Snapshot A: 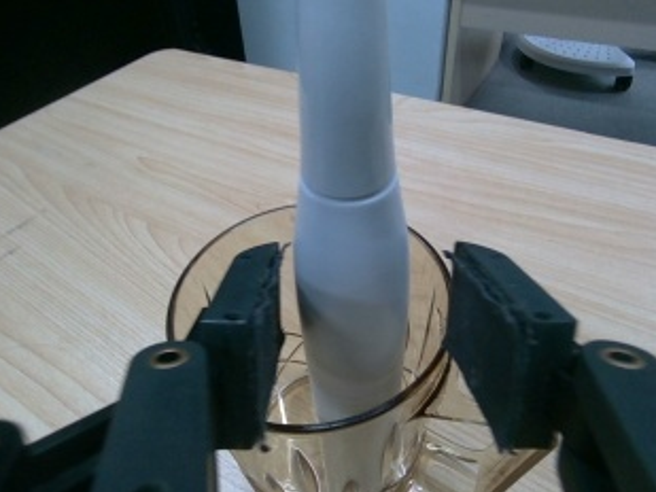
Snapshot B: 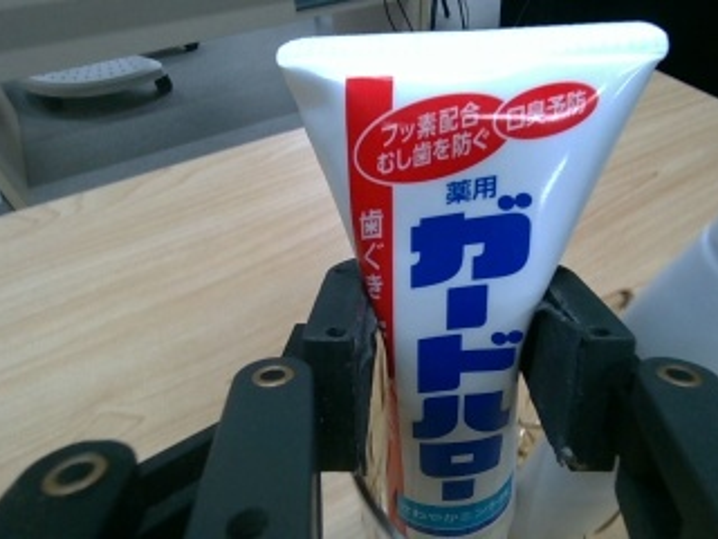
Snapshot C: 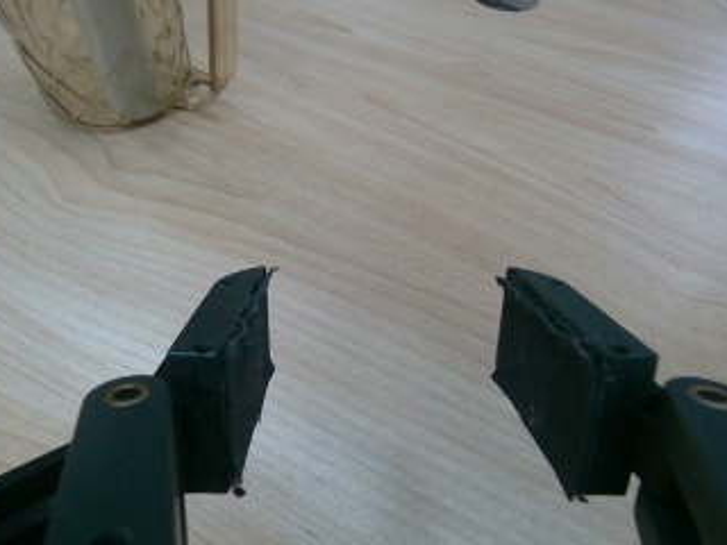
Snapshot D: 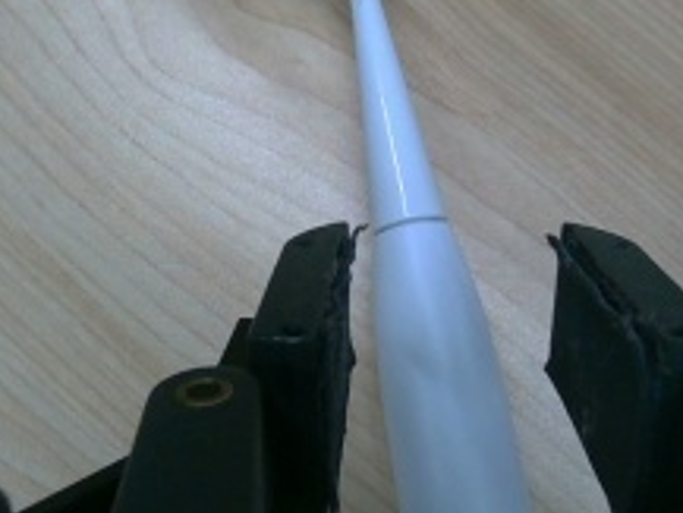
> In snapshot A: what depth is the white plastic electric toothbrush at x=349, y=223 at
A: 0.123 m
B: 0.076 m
B
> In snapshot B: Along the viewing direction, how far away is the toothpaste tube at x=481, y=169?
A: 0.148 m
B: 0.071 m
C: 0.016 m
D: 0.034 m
B
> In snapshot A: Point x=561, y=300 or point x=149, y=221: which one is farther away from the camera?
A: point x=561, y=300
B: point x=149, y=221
B
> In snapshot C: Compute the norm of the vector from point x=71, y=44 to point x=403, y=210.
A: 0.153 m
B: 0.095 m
A
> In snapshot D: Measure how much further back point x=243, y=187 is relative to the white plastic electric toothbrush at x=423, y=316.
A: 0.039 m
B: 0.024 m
B
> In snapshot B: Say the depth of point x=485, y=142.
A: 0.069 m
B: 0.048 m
A
